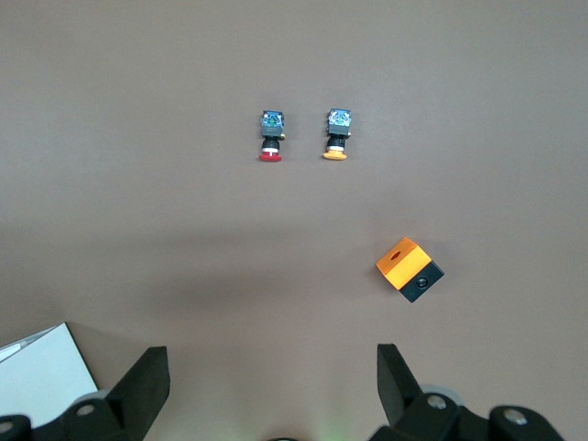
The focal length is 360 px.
[INFO] distance camera to point (49, 242): 64 cm
[INFO] distance camera to point (547, 48): 57 cm
[INFO] distance camera to point (126, 142): 61 cm
[INFO] distance camera to point (114, 70): 59 cm
[INFO] distance camera to point (380, 173): 61 cm
[INFO] distance camera to point (378, 229): 62 cm
[INFO] sensor-to-point (497, 347) distance: 65 cm
